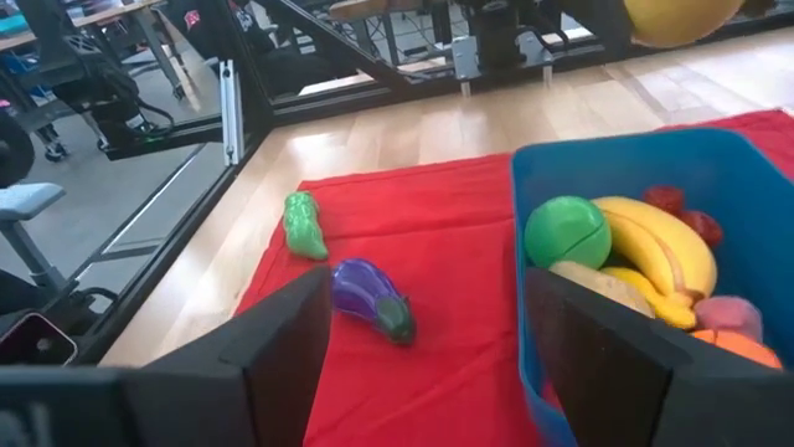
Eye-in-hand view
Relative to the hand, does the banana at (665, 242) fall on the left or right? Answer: Right.
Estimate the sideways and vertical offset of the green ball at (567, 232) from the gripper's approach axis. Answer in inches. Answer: 3.4in right, then 1.2in down.
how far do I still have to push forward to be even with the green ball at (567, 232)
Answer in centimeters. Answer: 11.3cm.
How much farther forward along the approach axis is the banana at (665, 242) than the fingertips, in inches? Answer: 4.1in.
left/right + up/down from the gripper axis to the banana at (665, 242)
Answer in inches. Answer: 5.4in right, then 1.3in down.
